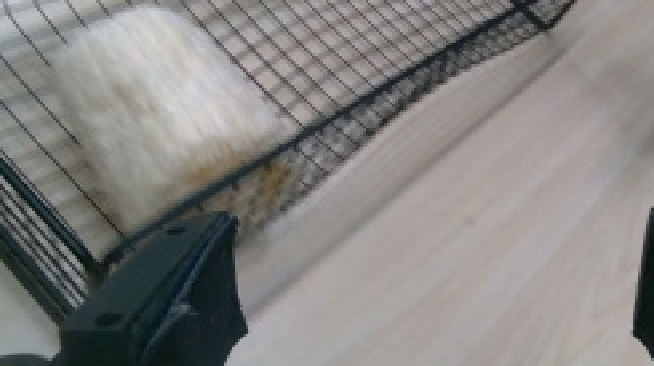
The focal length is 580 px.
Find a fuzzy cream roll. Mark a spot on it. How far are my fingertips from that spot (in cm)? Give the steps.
Where the fingertips would meet: at (431, 247), depth ≈ 11.4 cm
Fuzzy cream roll: at (172, 118), depth ≈ 18.6 cm
Forward = object depth − fingertip depth = 18.6 − 11.4 = 7.2 cm
Right of the fingertips ≈ -7.7 cm
Down from the fingertips ≈ -3.6 cm
Straight-line distance = √(forward² + right² + down²) = √(7.2² + (-7.7)² + (-3.6)²) = 11.1 cm
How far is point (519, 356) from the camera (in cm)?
27.1
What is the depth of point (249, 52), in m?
0.299
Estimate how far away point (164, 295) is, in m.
0.071
